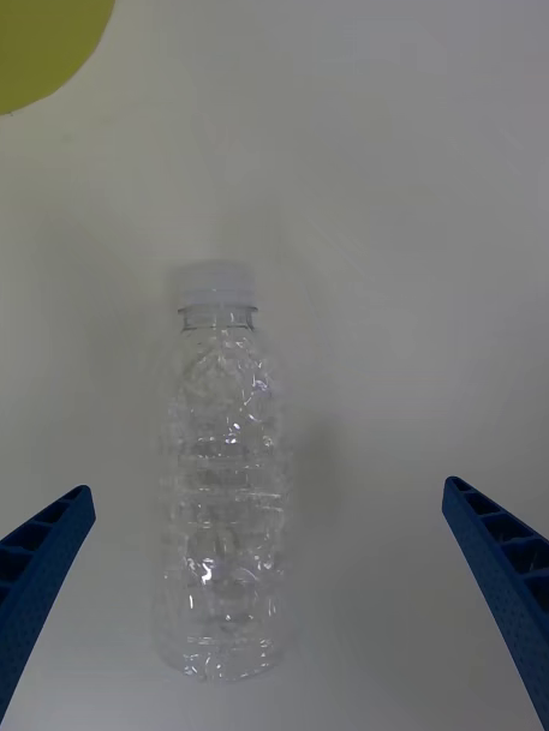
Operator: Is the separation between pixel (x=453, y=119) and the camera under 100 mm? Yes or no?
Robot: no
Operator: Say whether the light green bin near (x=40, y=35) is located less than 300 mm from the camera that shot this. Yes or no?
Robot: yes
Operator: Say the depth of pixel (x=39, y=432).
Robot: I'd say 230 mm.
